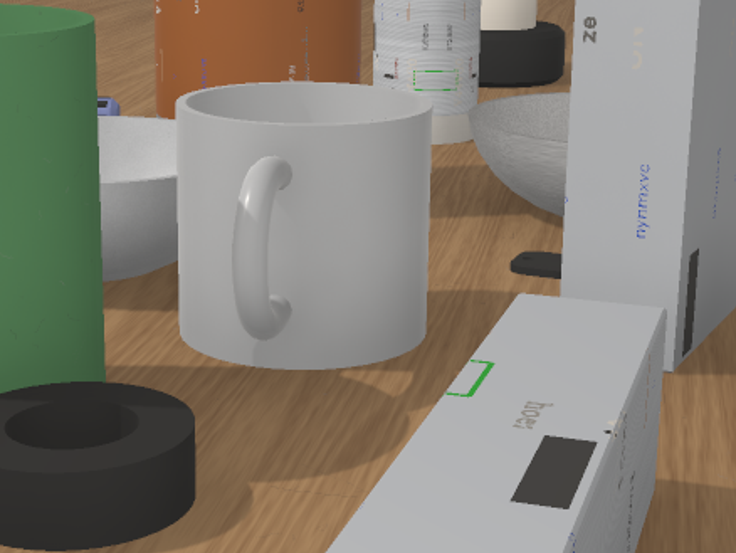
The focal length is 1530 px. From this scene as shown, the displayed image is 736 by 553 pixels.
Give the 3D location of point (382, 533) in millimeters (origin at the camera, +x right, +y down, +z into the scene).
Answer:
(2, 41, 248)

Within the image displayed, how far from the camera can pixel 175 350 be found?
48.0 cm

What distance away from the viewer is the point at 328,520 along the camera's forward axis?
364 millimetres

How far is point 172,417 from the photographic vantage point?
1.227 ft

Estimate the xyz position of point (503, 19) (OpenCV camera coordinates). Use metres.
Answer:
(0.087, -0.166, 0.990)

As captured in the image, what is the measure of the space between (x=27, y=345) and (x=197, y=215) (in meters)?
0.09

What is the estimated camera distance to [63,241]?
394mm

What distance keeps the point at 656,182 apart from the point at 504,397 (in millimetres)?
165

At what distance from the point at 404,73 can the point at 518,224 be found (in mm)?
180

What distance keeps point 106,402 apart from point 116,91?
590mm

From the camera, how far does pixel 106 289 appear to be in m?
0.54

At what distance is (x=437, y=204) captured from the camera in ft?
2.21

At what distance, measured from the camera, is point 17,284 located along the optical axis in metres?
0.39

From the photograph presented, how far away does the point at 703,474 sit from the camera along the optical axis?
0.39 meters

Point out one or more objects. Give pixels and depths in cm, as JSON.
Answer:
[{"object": "bottle", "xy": [431, 7], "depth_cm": 78.3}, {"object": "mug", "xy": [318, 229], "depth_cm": 45.3}]
